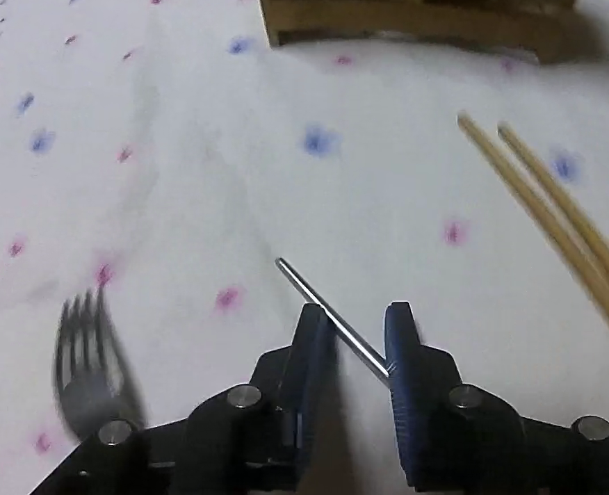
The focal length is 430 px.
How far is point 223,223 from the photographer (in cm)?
14.7

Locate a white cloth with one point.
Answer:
(23, 169)

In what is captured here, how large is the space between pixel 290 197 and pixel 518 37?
12.9 cm

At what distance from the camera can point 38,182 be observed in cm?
16.5

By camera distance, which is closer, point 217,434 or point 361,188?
point 217,434

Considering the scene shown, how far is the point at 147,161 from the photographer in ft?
0.533

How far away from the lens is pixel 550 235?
0.131 metres

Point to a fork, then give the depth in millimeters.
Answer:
[83, 364], 127 millimeters

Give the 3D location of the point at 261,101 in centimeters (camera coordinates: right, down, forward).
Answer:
(-1.9, -6.0, 17.0)

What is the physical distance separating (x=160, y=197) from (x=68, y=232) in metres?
0.042

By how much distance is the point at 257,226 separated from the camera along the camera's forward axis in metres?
0.145

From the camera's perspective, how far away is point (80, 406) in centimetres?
12.0

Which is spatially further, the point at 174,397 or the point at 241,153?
the point at 241,153

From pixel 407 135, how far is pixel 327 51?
0.061 m

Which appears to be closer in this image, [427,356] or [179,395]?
[427,356]

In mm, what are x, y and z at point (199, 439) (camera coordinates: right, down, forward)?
(-20, 36, 73)

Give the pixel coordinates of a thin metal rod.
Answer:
[311, 295]

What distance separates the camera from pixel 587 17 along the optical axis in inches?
7.22

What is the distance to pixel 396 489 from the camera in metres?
0.105

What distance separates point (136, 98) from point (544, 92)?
18.6 cm
